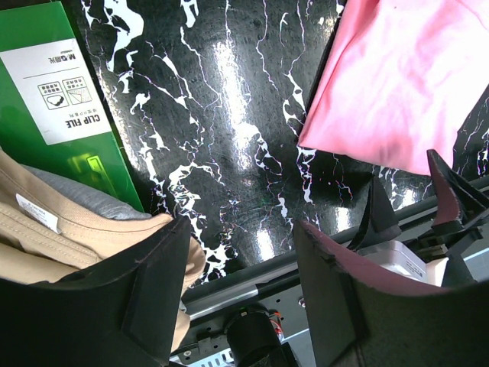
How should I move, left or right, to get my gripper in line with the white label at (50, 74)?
Left.

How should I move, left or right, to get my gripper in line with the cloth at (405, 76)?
Right.

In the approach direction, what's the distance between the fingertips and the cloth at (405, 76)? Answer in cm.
About 21.3 centimetres.

